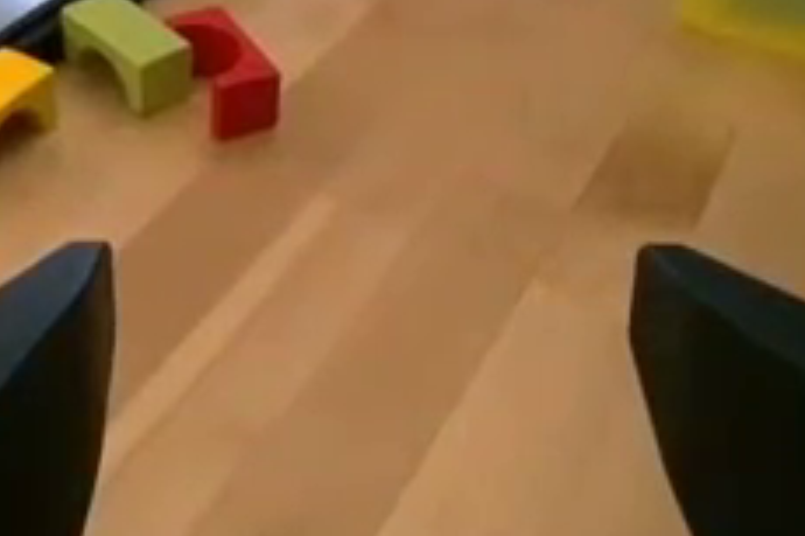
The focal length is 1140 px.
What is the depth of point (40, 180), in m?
0.472
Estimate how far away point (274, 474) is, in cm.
36.5
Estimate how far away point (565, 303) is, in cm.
43.2
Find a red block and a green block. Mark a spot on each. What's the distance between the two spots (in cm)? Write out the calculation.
Red block: pixel (239, 71), depth: about 49.8 cm
Green block: pixel (113, 29), depth: about 51.5 cm
Offset in the image plane: about 6.0 cm
Depth offset = 51.5 - 49.8 = 1.7 cm
Distance = sqrt(offset in the image plane^2 + depth offset^2) = sqrt(6.0^2 + 1.7^2) = 6.2 cm
